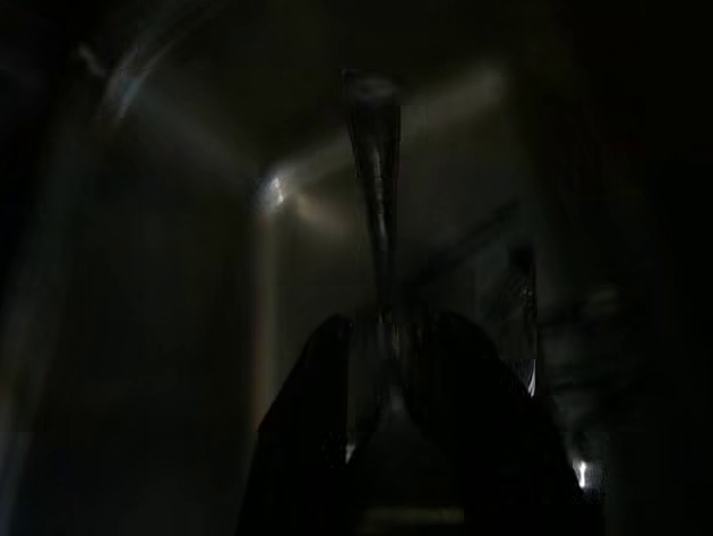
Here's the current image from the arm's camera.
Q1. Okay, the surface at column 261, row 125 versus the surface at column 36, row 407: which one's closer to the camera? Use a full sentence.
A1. Looking at the surface at column 261, row 125 and the surface at column 36, row 407, what sits nearer the lens is the surface at column 36, row 407.

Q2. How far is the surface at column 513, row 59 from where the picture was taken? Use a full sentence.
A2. The surface at column 513, row 59 is at a depth of 37.7cm.

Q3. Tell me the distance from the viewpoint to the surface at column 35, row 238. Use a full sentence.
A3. Seen from the camera, the surface at column 35, row 238 lies at a depth of 29.9cm.

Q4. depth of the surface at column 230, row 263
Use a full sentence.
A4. From the look of it, the surface at column 230, row 263 is 44.4cm from the camera.

